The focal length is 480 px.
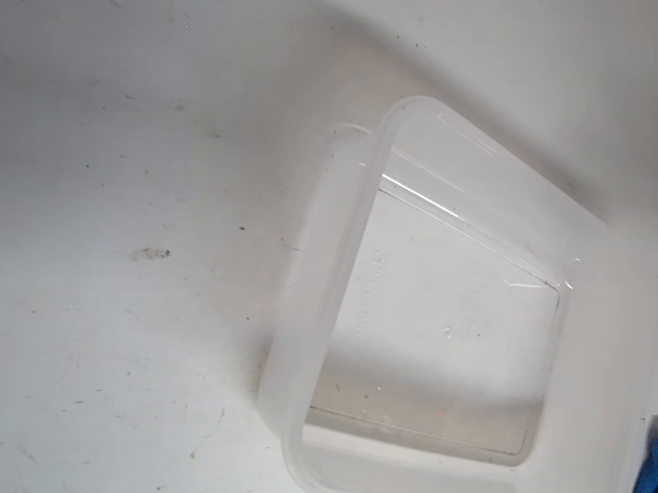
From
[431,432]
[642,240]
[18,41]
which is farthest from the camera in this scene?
[642,240]

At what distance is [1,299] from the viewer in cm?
18.8

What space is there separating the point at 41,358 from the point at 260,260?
81 mm

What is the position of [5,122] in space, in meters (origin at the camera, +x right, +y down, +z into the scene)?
(-0.102, -0.036, 0.193)

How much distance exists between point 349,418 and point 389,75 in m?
0.159

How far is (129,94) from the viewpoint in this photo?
0.676ft

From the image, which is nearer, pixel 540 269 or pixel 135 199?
pixel 135 199

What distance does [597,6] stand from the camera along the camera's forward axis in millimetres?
310

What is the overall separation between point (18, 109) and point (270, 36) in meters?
0.093

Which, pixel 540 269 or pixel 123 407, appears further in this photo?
pixel 540 269

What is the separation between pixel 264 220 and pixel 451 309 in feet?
0.348

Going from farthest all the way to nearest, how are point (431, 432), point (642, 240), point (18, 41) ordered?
point (642, 240), point (431, 432), point (18, 41)

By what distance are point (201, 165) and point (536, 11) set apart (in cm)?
21.8

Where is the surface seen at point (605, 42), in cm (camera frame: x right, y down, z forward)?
(19.1, -13.3, 31.2)

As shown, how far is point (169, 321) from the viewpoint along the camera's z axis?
205 mm

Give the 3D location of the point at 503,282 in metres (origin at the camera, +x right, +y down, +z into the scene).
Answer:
(0.103, 0.019, 0.267)

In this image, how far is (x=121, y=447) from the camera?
0.644 ft

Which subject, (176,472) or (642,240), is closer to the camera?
(176,472)

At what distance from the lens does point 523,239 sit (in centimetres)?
27.4

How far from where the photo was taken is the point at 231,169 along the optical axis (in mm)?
217

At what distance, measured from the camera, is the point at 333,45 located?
0.236 meters

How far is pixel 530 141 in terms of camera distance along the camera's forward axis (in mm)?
281

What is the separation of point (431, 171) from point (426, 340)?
0.274 feet
